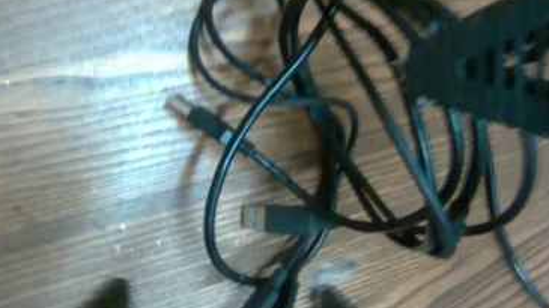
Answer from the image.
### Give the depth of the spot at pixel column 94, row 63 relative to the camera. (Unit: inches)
9.1 inches.

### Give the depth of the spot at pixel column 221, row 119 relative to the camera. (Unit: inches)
10.1 inches.

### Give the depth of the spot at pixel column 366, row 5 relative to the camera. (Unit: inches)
11.5 inches.

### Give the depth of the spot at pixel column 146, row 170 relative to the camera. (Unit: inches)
9.5 inches.

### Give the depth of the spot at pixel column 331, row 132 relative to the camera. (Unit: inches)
10.8 inches.

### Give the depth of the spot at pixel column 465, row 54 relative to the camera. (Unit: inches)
5.6 inches.

